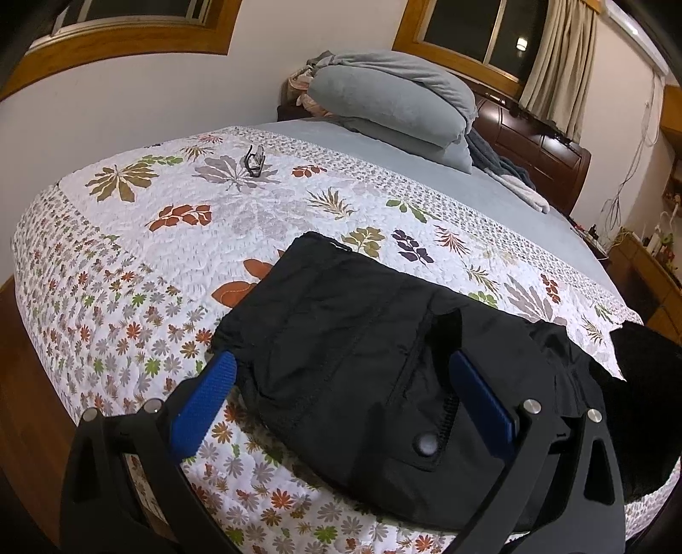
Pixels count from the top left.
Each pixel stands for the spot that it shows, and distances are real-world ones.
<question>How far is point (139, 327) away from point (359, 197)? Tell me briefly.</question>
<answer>distance from point (139, 327) to point (359, 197) is roughly 0.422 m</answer>
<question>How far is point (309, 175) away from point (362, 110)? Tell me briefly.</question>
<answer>distance from point (309, 175) to point (362, 110) is roughly 0.687 m</answer>
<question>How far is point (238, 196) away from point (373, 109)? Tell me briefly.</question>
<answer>distance from point (238, 196) to point (373, 109) is roughly 0.862 m</answer>
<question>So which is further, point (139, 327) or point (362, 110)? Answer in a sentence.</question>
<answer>Measured from the camera, the farther of point (139, 327) and point (362, 110) is point (362, 110).</answer>
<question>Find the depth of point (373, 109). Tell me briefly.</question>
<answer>The distance from the camera to point (373, 109) is 0.910 m.</answer>
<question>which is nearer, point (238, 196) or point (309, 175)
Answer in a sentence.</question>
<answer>When point (238, 196) and point (309, 175) are compared by distance to the camera, the closer is point (238, 196).</answer>
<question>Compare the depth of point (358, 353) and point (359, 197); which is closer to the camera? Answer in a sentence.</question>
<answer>Point (358, 353) and point (359, 197) differ in depth, and the closer of them is point (358, 353).</answer>
